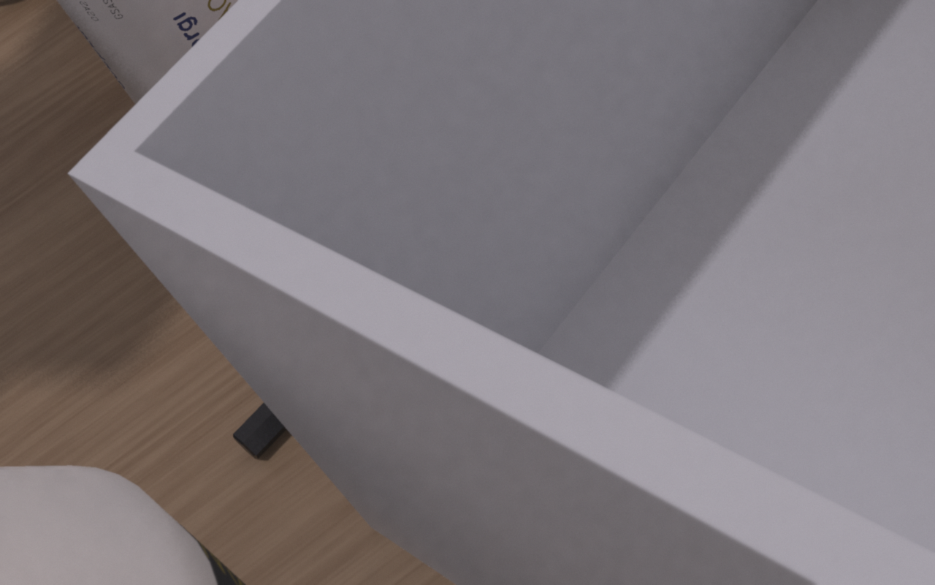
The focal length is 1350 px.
- Depth estimate for pixel (124, 542), please. Answer in inches. Roughly is fine. Answer in JSON.
- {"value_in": 7}
- depth from camera for pixel (235, 196)
Answer in inches. Roughly is fine. Answer in JSON.
- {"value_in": 9}
- I want to know how far pixel (227, 548) is from pixel (124, 542). Answer in inches. Roughly is fine. Answer in JSON.
- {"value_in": 5}
- Depth difference? pixel (409, 259) vs. pixel (901, 554). Answer in inches. Roughly is fine. Answer in JSON.
- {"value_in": 5}
- how far between pixel (305, 45) and pixel (235, 196)
Answer in inches. Roughly is fine. Answer in JSON.
- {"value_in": 1}
